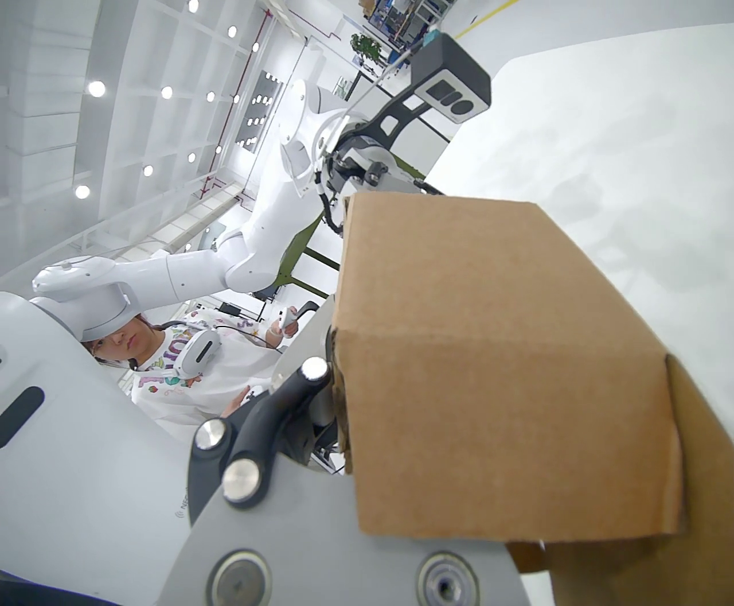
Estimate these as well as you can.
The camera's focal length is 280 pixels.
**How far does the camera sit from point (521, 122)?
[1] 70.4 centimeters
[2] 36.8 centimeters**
[2] 36.8 centimeters

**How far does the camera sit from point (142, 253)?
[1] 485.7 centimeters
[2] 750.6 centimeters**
[1] 485.7 centimeters

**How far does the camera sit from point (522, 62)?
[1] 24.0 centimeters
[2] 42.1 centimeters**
[2] 42.1 centimeters

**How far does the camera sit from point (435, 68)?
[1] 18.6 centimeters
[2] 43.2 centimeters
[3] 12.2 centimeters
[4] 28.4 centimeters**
[1] 18.6 centimeters

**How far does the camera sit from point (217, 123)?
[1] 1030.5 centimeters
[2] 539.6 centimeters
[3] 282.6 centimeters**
[2] 539.6 centimeters

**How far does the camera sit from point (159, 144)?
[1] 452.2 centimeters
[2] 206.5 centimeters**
[1] 452.2 centimeters

